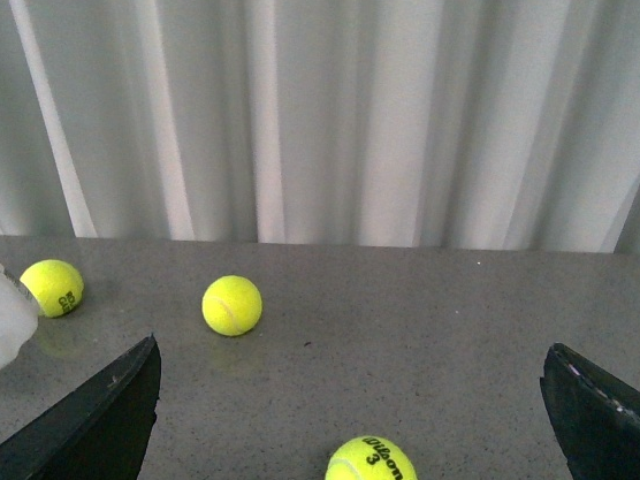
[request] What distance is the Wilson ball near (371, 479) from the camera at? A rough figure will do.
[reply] Approximately 0.31 metres
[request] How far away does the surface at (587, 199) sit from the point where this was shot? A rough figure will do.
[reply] Approximately 0.71 metres
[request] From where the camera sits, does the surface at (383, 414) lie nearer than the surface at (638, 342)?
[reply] Yep
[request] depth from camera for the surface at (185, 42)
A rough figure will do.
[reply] Approximately 0.59 metres
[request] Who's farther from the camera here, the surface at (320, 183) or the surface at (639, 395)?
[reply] The surface at (320, 183)
